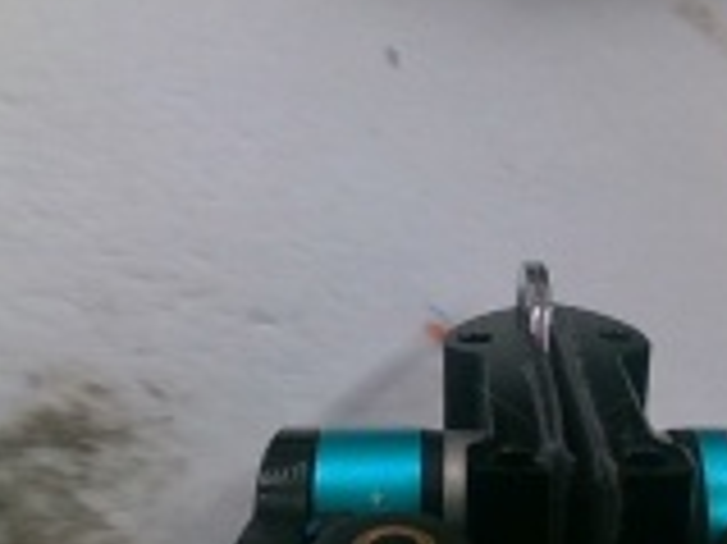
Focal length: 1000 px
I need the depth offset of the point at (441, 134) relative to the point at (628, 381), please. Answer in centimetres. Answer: 6.2 cm
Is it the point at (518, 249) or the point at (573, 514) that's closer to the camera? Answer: the point at (573, 514)
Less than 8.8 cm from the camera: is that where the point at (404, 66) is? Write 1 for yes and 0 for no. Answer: 0
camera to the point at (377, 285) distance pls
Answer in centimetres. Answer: 13.5 cm
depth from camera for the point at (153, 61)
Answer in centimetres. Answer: 14.7 cm
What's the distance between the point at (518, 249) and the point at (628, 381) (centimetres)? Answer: 5.5 cm
